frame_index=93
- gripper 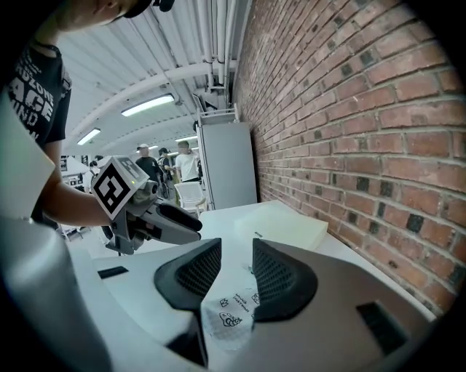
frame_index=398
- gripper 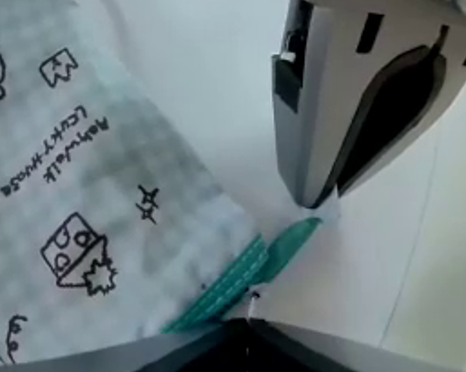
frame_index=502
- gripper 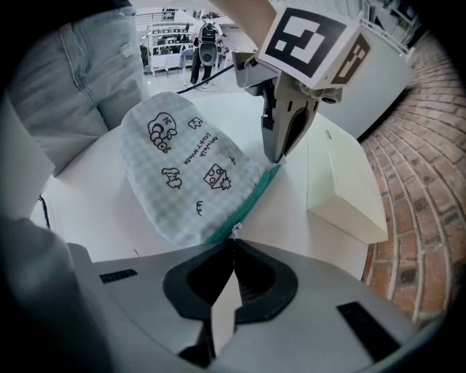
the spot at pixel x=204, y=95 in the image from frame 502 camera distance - 26 centimetres.
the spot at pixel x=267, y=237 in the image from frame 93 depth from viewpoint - 35 centimetres.
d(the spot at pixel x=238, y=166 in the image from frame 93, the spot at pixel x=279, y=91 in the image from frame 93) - 75 centimetres.
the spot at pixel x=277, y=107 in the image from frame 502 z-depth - 9 centimetres.
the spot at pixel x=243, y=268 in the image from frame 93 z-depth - 30 centimetres.
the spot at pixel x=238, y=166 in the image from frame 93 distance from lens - 113 centimetres.
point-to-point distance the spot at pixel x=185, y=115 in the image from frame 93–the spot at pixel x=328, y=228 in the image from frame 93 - 401 centimetres.
